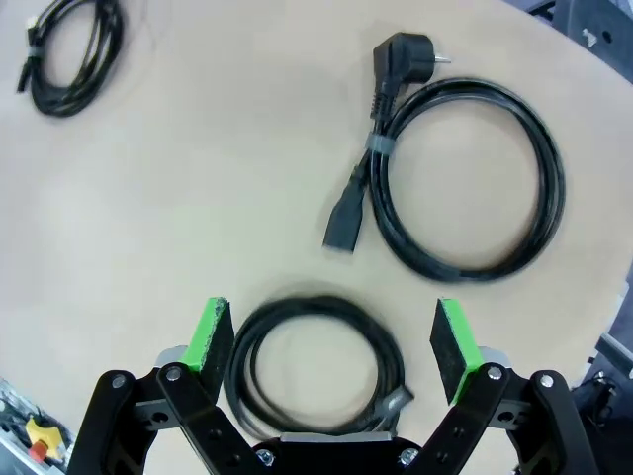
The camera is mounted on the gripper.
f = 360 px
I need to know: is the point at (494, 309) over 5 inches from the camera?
Yep.

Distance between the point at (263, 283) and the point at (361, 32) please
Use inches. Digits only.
8.3

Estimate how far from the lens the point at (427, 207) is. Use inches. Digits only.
10.1

